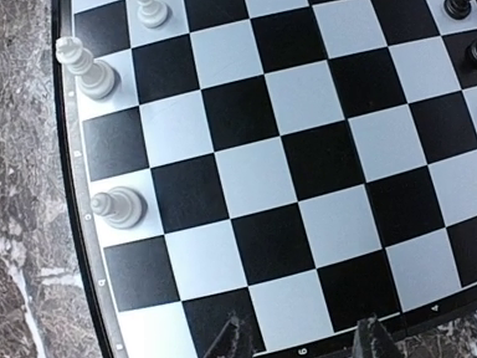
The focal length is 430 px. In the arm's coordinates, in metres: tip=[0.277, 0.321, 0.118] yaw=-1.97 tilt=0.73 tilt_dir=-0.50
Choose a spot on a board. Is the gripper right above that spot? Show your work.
Board: pixel (303, 133)
Spot straight below the gripper: (286, 295)
Offset right in the image ≈ 0.008 m
Offset up in the image ≈ 0.074 m
Image right, in the arm's axes = (cos(yaw), sin(yaw)) = (cos(-1.97), sin(-1.97)) = (-0.389, -0.921)
Image up, in the arm's axes = (-sin(yaw), cos(yaw)) = (0.921, -0.389)
Move = offset right × image right + offset up × image up = 0.008 × (-0.389, -0.921) + 0.074 × (0.921, -0.389) = (0.065, -0.036) m
Target = tip + move = (0.277, 0.321) + (0.065, -0.036) = (0.342, 0.285) m
Distance to move = √(0.065² + (-0.036)²) = 0.074 m
Lined up (within 0.02 m)? 0.074 ≥ 0.02, so no
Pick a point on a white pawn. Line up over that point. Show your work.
White pawn: pixel (96, 75)
Spot straight below the gripper: (286, 295)
Offset right in the image ≈ -0.092 m
Offset up in the image ≈ 0.097 m
Image right, in the arm's axes = (cos(yaw), sin(yaw)) = (cos(-1.97), sin(-1.97)) = (-0.389, -0.921)
Image up, in the arm's axes = (-sin(yaw), cos(yaw)) = (0.921, -0.389)
Move = offset right × image right + offset up × image up = -0.092 × (-0.389, -0.921) + 0.097 × (0.921, -0.389) = (0.125, 0.047) m
Target = tip + move = (0.277, 0.321) + (0.125, 0.047) = (0.402, 0.368) m
Distance to move = √(0.125² + 0.047²) = 0.134 m
Already lined up (within 0.02 m)? 0.134 ≥ 0.02, so no
